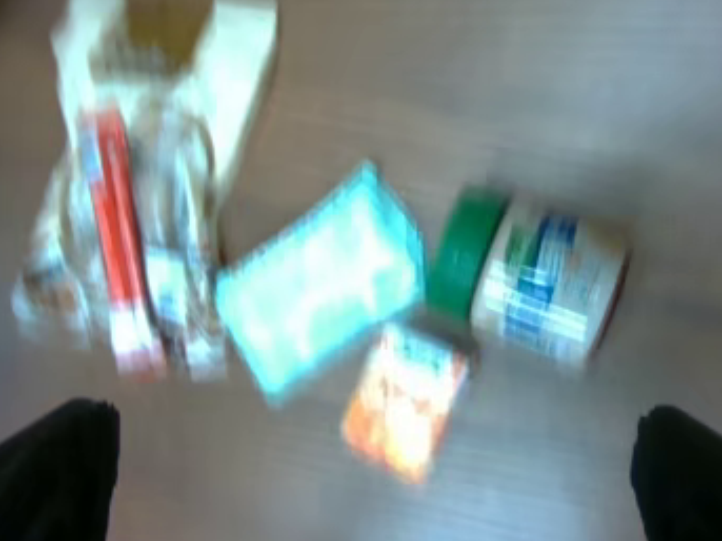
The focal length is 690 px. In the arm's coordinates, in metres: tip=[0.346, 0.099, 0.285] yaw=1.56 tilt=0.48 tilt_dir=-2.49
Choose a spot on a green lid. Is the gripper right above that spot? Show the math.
Green lid: at (480, 207)
Going straight down, the gripper lands at: (535, 232)
Gap right in the picture: about -0.029 m
Gap up in the picture: about 0.010 m
Picture right, in the arm's axes = (cos(yaw), sin(yaw)) = (cos(1.56), sin(1.56)) = (0.011, 1.000)
Picture up, in the arm's axes = (-sin(yaw), cos(yaw)) = (-1.000, 0.011)
Move = gap right * picture right + gap up * picture up = -0.029 * (0.011, 1.000) + 0.010 * (-1.000, 0.011) = (-0.010, -0.029) m
Goal = tip + move = (0.346, 0.099) + (-0.010, -0.029) = (0.336, 0.070) m
Length of the move = sqrt((-0.010)^2 + (-0.029)^2) = 0.031 m
Lined up (within 0.02 m)? 0.031 >= 0.02, so no
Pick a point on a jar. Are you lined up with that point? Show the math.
Jar: at (527, 270)
Going straight down, the gripper lands at: (535, 232)
Gap right in the picture: about -0.003 m
Gap up in the picture: about -0.017 m
Picture right, in the arm's axes = (cos(yaw), sin(yaw)) = (cos(1.56), sin(1.56)) = (0.011, 1.000)
Picture up, in the arm's axes = (-sin(yaw), cos(yaw)) = (-1.000, 0.011)
Move = gap right * picture right + gap up * picture up = -0.003 * (0.011, 1.000) + (-0.017) * (-1.000, 0.011) = (0.017, -0.003) m
Goal = tip + move = (0.346, 0.099) + (0.017, -0.003) = (0.363, 0.096) m
Length of the move = sqrt(0.017^2 + (-0.003)^2) = 0.017 m
Lined up (within 0.02 m)? 0.017 < 0.02, so yes
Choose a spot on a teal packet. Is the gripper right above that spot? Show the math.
Teal packet: at (327, 281)
Going straight down, the gripper lands at: (535, 232)
Gap right in the picture: about -0.120 m
Gap up in the picture: about -0.037 m
Picture right, in the arm's axes = (cos(yaw), sin(yaw)) = (cos(1.56), sin(1.56)) = (0.011, 1.000)
Picture up, in the arm's axes = (-sin(yaw), cos(yaw)) = (-1.000, 0.011)
Move = gap right * picture right + gap up * picture up = -0.120 * (0.011, 1.000) + (-0.037) * (-1.000, 0.011) = (0.036, -0.120) m
Goal = tip + move = (0.346, 0.099) + (0.036, -0.120) = (0.382, -0.021) m
Length of the move = sqrt(0.036^2 + (-0.120)^2) = 0.125 m
Lined up (within 0.02 m)? 0.125 >= 0.02, so no
